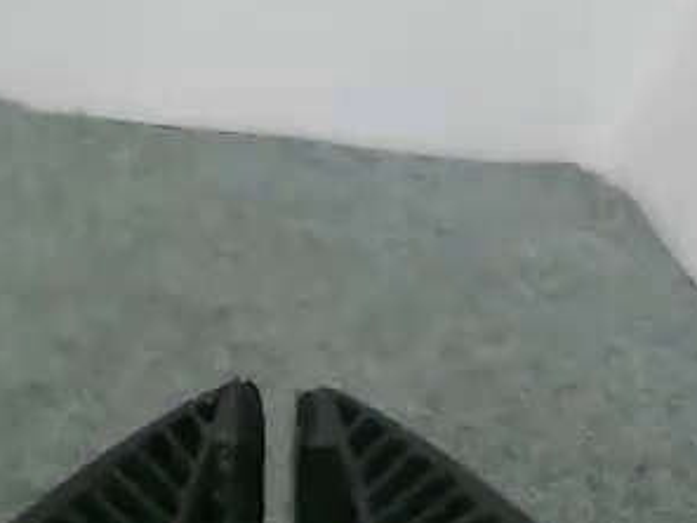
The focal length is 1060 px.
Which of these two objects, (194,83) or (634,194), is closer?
(194,83)

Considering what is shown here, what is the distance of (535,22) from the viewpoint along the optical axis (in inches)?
24.73

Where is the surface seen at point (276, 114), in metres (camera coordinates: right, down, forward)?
(-0.041, -0.084, 0.604)

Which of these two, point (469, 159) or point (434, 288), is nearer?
point (434, 288)

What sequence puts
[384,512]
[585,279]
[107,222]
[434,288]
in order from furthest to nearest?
1. [585,279]
2. [434,288]
3. [107,222]
4. [384,512]

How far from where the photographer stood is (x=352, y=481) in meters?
0.111

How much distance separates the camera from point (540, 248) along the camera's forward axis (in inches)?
23.86

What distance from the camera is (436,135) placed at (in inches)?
25.95

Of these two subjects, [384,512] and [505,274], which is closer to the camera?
[384,512]

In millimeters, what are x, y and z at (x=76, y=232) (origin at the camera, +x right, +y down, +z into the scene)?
(-119, -13, 465)

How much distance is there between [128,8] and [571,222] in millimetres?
291

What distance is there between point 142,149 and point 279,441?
0.197 metres

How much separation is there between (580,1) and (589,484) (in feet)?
1.014

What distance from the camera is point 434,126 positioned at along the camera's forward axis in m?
0.653

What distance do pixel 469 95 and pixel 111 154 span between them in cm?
23.2

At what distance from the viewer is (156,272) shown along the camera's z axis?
1.520 ft

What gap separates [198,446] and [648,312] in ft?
1.655

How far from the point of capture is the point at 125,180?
1.677ft

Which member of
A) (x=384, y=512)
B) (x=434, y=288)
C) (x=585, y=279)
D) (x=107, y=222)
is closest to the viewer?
(x=384, y=512)

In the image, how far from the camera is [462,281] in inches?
21.57

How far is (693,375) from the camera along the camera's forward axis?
0.551 m

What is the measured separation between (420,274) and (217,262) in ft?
0.362

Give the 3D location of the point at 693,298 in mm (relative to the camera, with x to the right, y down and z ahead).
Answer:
(201, 21, 620)
